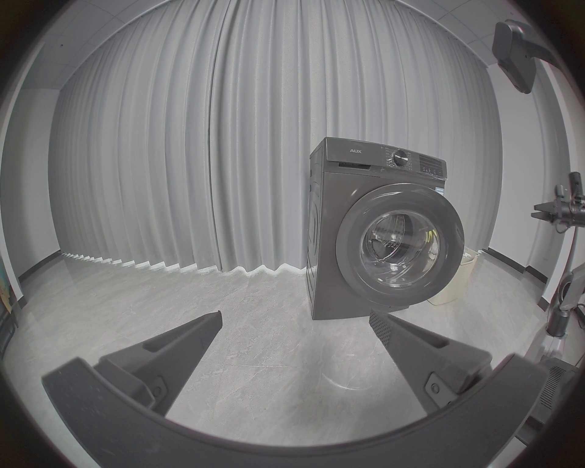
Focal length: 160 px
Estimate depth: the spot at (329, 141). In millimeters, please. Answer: 491
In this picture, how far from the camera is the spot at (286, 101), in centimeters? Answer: 85
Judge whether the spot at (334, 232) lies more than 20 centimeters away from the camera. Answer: yes
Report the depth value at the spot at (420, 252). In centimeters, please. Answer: 64
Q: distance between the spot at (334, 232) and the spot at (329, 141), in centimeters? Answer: 33
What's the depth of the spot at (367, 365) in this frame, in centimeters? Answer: 51
